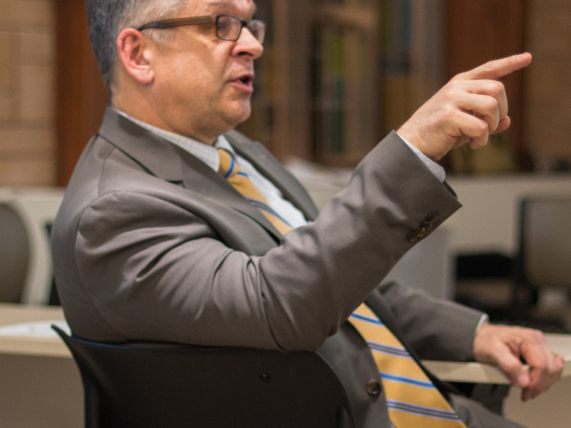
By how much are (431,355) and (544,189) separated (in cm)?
858

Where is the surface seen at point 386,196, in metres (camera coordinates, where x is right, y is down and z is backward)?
(0.13, -0.02, -2.98)

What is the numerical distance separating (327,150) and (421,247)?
108 inches

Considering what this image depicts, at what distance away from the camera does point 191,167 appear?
11.6 feet

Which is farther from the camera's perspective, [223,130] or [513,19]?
[513,19]

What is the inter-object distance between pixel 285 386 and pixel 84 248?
0.34 metres

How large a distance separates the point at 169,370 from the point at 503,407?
139 centimetres

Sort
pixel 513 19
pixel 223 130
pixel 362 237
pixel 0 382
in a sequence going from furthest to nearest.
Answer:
pixel 513 19
pixel 0 382
pixel 223 130
pixel 362 237

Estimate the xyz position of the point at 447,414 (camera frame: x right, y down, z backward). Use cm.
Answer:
(24, 30, -364)

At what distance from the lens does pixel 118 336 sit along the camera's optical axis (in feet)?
10.8

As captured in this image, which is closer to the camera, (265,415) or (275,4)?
(265,415)

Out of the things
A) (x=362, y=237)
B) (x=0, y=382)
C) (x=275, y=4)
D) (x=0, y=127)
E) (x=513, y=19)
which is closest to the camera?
(x=362, y=237)

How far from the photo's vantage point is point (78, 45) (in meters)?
9.44

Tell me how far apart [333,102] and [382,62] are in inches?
28.7

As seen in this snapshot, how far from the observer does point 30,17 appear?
9459 mm

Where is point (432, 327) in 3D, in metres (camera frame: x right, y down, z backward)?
(0.25, 0.19, -4.12)

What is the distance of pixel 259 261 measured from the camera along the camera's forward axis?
3.07 meters

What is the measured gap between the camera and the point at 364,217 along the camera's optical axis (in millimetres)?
2975

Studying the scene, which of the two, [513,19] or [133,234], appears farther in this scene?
[513,19]

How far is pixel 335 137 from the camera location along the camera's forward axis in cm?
1234

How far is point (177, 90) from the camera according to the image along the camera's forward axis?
3623 mm

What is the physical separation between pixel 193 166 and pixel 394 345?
45 cm

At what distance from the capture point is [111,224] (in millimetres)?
3191
